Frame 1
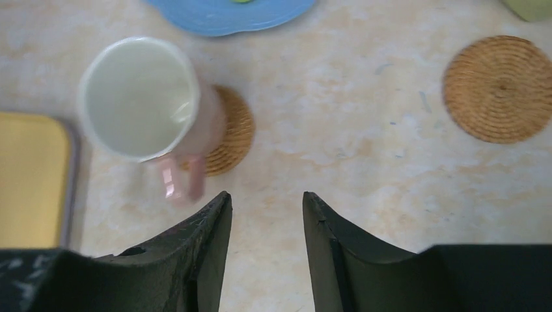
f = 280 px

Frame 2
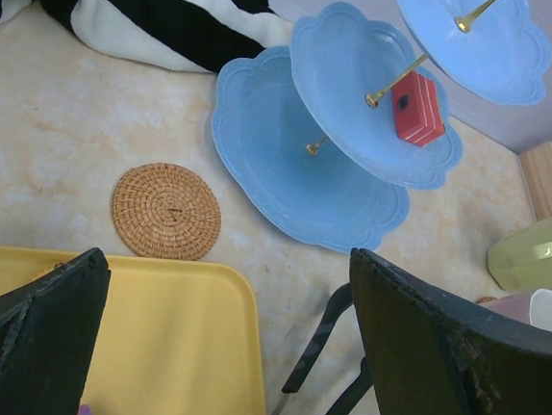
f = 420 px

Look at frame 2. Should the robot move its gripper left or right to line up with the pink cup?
Right

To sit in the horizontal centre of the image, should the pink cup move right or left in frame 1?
Right

